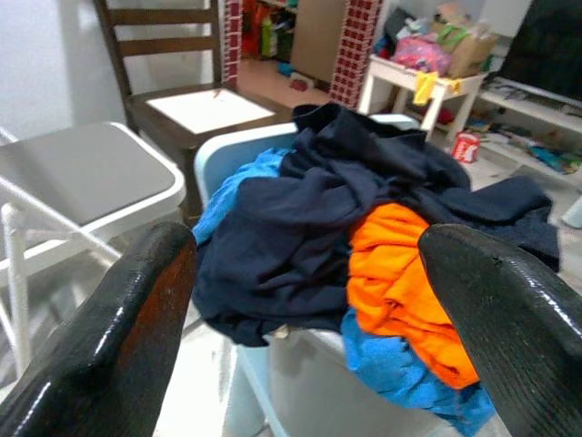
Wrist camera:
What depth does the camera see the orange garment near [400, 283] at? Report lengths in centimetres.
29.5 centimetres
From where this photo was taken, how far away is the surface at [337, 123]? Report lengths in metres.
0.395 metres
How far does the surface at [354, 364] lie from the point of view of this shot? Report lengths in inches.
11.6 inches
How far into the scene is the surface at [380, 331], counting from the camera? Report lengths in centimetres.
29.6 centimetres
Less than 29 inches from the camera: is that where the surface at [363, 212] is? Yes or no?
yes
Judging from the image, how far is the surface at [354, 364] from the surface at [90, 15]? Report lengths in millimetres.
1188 millimetres
